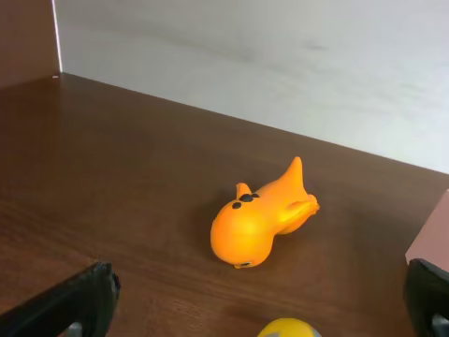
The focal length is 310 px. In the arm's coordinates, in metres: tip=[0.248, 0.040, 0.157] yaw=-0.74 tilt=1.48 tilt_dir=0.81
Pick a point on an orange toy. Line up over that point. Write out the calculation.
Orange toy: pixel (267, 213)
Going straight down, the gripper lands: below the picture
Error right in the picture ≈ 0.027 m
Error up in the picture ≈ 0.168 m
Picture right, in the arm's axes = (cos(yaw), sin(yaw)) = (cos(-0.74), sin(-0.74)) = (0.738, -0.674)
Picture up, in the arm's axes = (-sin(yaw), cos(yaw)) = (0.674, 0.738)
Move = error right · picture right + error up · picture up = 0.027 · (0.738, -0.674) + 0.168 · (0.674, 0.738) = (0.133, 0.106) m
Target = tip + move = (0.248, 0.040) + (0.133, 0.106) = (0.381, 0.146) m
Length of the move = √(0.133² + 0.106²) = 0.170 m
Lined up to begin with (within 0.02 m)? 0.170 ≥ 0.02, so no
